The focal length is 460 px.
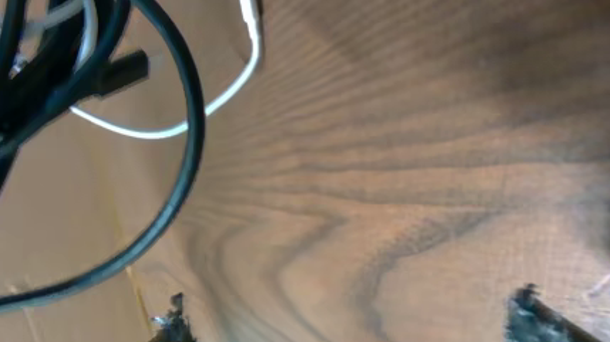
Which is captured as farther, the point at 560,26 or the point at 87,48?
the point at 87,48

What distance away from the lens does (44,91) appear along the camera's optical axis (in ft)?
0.43

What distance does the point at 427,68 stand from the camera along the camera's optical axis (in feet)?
0.43

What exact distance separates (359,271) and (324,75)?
0.08 m

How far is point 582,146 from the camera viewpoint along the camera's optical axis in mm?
97

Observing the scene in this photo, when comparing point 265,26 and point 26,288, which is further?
point 26,288

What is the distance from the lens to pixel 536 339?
0.08 meters

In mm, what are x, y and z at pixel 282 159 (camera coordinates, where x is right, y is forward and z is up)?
(-10, 227, 5)

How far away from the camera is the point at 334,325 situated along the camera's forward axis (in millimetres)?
223

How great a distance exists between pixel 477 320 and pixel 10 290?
2.845 ft

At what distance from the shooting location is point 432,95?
13.2 centimetres

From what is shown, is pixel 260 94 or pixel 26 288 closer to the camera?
pixel 260 94

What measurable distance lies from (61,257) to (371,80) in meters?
0.84

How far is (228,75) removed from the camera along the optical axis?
0.845 ft

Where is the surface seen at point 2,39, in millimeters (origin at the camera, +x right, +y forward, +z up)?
(-73, 117, 32)

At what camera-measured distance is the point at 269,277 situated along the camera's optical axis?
11.07 inches

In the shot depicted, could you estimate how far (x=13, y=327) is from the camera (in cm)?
79.0

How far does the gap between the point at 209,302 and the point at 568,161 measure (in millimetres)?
385

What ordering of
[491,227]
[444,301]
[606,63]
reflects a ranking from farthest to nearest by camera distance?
[444,301]
[491,227]
[606,63]

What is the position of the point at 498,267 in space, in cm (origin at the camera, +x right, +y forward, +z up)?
(5.5, 12.6, -2.7)

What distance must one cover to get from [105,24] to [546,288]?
0.448ft

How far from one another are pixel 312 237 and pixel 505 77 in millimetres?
132

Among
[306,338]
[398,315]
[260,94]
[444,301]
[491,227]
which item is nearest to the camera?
[491,227]
